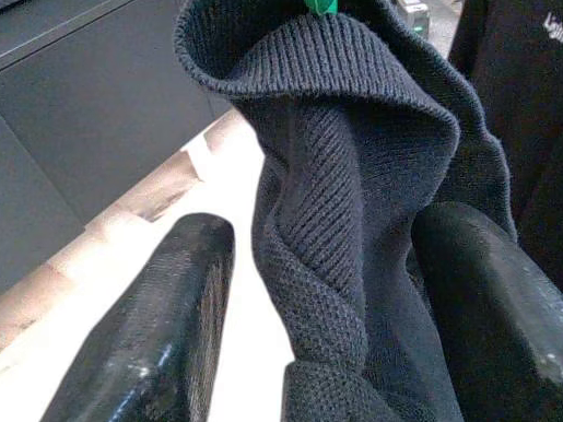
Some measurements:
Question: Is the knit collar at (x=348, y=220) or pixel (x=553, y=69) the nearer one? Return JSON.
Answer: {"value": "knit collar at (x=348, y=220)"}

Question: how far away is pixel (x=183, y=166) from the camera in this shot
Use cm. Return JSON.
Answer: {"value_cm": 125.6}

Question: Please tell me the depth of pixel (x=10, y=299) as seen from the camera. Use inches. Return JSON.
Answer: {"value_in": 41.5}

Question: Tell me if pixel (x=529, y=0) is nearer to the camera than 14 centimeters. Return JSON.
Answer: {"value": false}

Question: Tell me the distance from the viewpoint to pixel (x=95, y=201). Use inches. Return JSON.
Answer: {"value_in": 34.7}

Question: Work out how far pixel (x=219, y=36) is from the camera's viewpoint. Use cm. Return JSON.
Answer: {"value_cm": 7.7}

